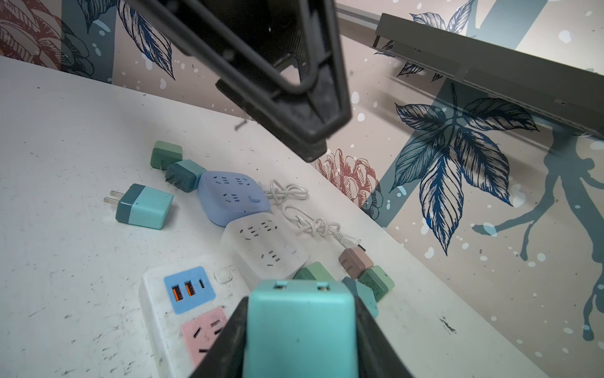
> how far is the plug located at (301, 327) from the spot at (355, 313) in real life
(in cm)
around 2.3 centimetres
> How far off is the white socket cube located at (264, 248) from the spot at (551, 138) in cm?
around 57.5 centimetres
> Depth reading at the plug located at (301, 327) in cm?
around 7.4 centimetres
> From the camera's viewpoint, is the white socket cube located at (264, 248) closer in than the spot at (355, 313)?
no
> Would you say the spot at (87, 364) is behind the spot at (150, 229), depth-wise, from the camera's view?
no
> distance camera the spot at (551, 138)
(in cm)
around 41.1 centimetres
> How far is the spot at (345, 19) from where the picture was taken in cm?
around 61.2 centimetres
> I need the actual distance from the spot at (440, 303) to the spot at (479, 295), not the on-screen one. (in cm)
around 14.7 centimetres
